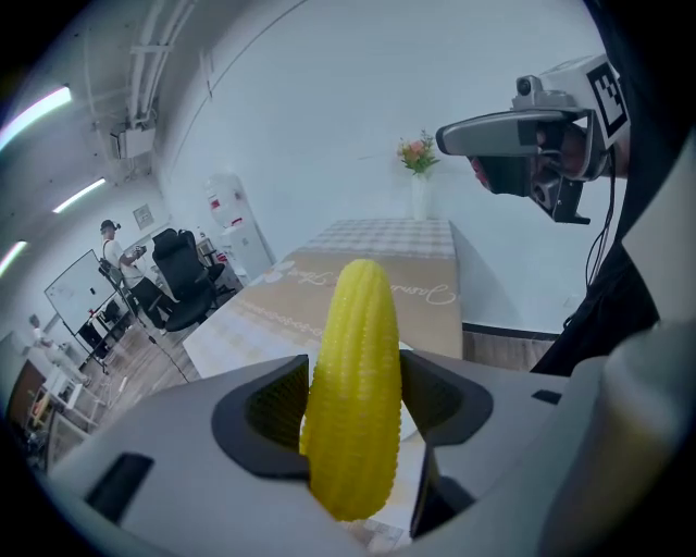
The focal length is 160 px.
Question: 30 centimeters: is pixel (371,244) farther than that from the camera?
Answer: yes

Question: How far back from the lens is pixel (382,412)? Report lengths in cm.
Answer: 7.2 centimeters

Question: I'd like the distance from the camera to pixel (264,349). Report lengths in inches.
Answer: 11.1 inches

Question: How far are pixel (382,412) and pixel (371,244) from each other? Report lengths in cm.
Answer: 53.9 centimeters

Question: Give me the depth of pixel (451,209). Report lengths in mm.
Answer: 624 millimeters

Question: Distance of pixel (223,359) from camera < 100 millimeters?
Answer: no

